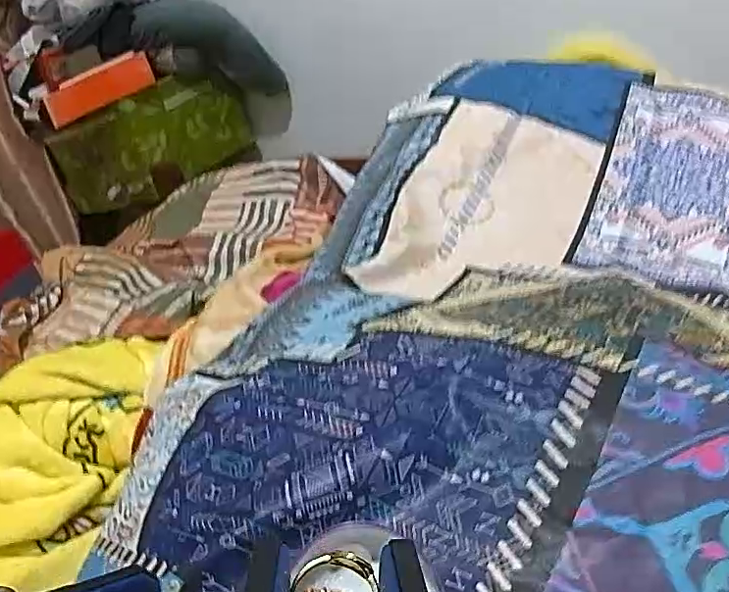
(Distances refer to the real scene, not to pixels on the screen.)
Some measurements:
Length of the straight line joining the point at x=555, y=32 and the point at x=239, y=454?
Close to 128.6 centimetres.

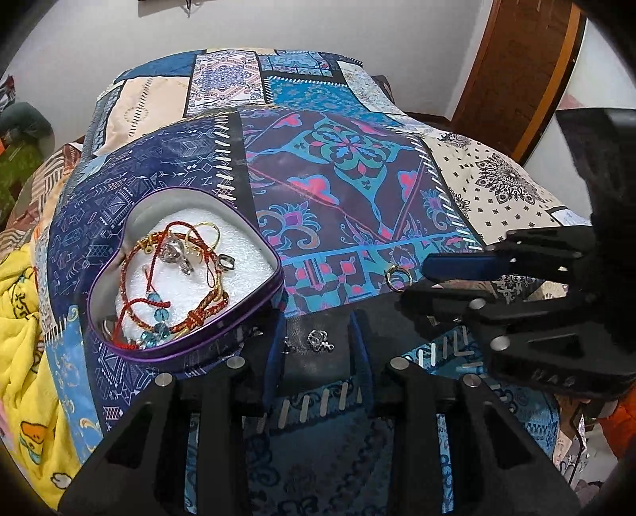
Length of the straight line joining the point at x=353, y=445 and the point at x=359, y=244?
Close to 12.4 centimetres.

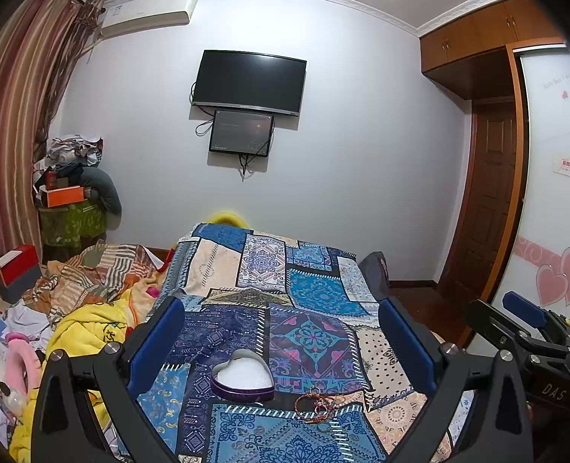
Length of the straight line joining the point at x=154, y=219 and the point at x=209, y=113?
Close to 87.1 centimetres.

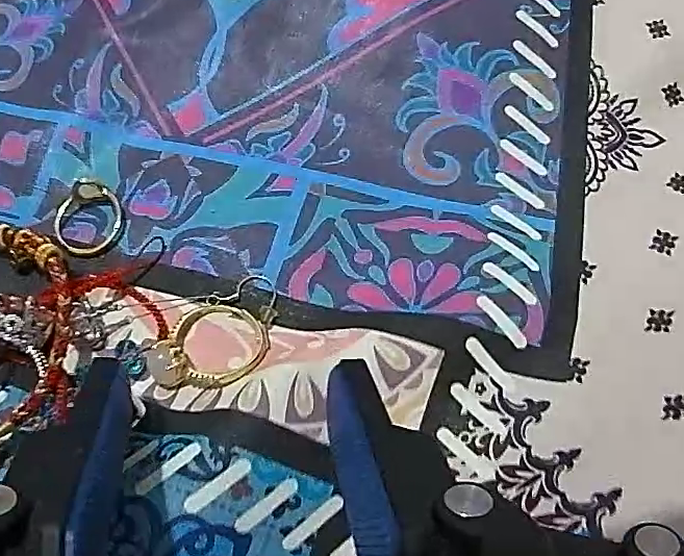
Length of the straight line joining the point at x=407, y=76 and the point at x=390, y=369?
Close to 8.1 centimetres.

